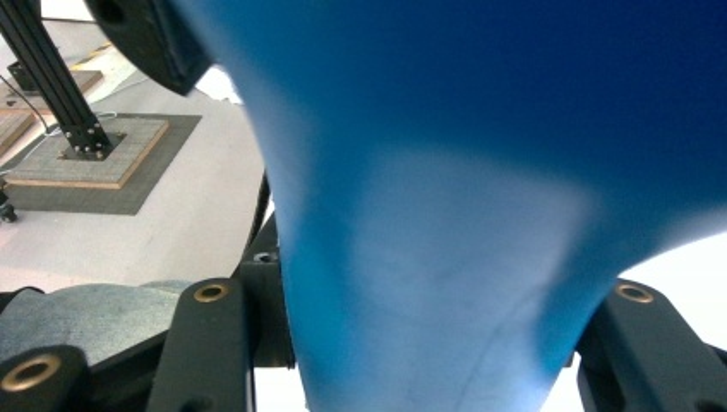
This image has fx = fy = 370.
At what distance from the camera does the blue bottle located at [446, 213] appear, in mm?
51mm
How far is the black frame post located at [48, 74] from where the picture was taken, in mm?
1151mm
Give an estimate of the distance between the spot at [112, 248] and the black frame post located at [48, 74]. (Unit: mm)
587mm
Tell me how far it is between the blue bottle located at [446, 213] and the spot at [163, 122]. (Unit: mm)
1711mm
Is the spot at [146, 186] farther from the camera than the spot at [513, 333], or is it the other way around?
the spot at [146, 186]
Is the spot at [163, 122] or is the spot at [112, 248] the farther one from the camera?
the spot at [163, 122]
